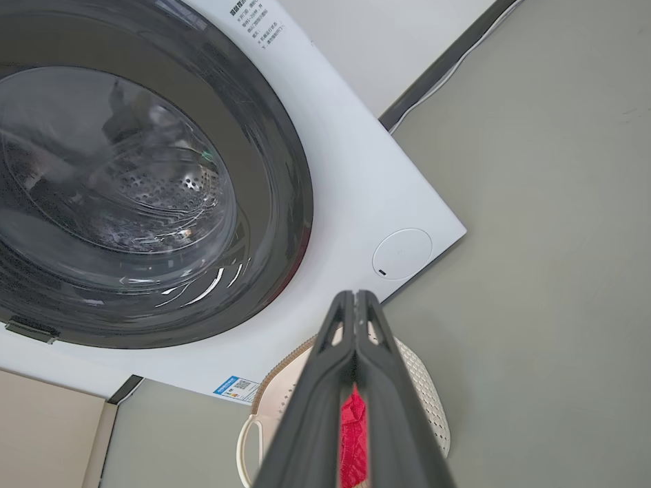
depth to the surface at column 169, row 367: 61.7cm
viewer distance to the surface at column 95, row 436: 120.7cm
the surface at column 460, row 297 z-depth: 49.5cm
